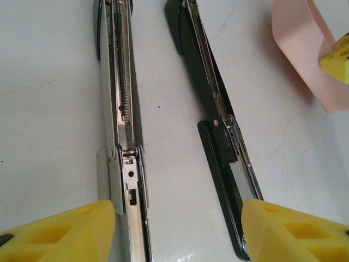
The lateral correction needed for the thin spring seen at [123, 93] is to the left.
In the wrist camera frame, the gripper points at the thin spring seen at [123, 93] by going up.
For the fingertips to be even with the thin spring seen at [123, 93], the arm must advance 86 mm.
